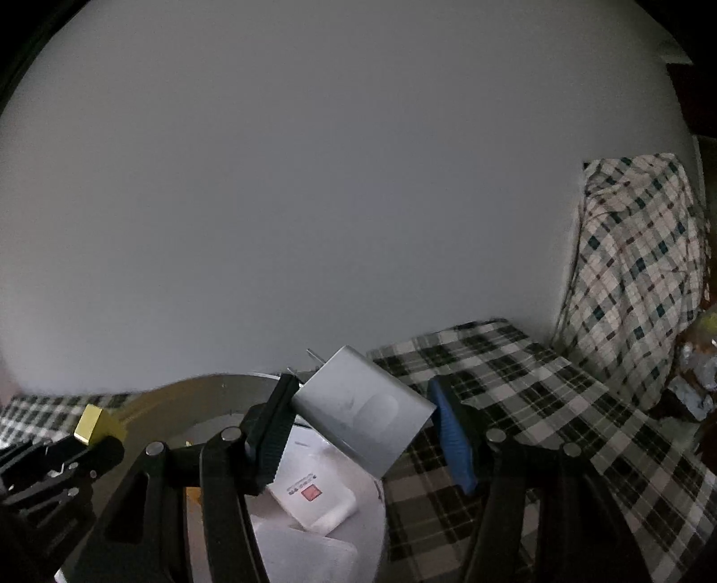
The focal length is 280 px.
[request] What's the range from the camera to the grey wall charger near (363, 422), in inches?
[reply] 3.6 in
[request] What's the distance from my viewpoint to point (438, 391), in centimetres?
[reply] 10.1 cm
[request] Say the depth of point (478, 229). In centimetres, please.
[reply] 35.3 cm
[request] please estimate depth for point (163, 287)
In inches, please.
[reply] 10.9 in
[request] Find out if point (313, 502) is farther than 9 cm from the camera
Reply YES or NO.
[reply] YES
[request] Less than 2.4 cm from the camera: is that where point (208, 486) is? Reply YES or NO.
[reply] NO
